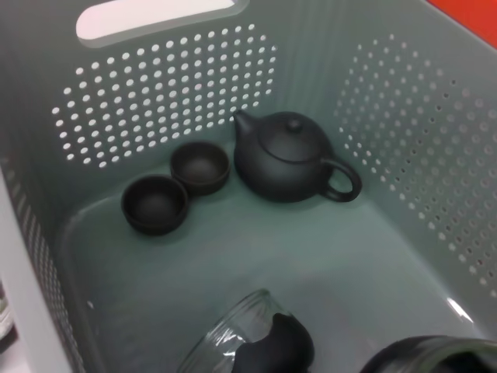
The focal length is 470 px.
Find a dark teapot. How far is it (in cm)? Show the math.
Pixel: (285, 161)
Edge pixels: (297, 113), (297, 200)
Span in pixels = 200 - 113 = 87 px
Actual span: about 7.1 cm
Distance from the camera = focal length * actual span / span in pixels = 470 * 7.1 / 87 = 38.4 cm
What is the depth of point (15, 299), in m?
0.16
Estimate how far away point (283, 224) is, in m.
0.37
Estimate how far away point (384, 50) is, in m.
0.32
